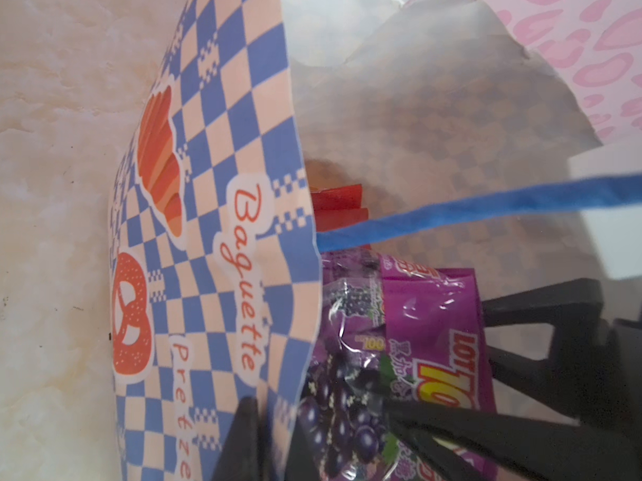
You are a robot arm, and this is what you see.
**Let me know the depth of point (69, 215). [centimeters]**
27.6 cm.

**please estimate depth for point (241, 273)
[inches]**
3.6 in.

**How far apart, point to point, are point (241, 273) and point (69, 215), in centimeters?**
27.2 cm.

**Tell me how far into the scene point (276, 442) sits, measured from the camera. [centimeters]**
7.7 cm.

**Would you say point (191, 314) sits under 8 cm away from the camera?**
No.

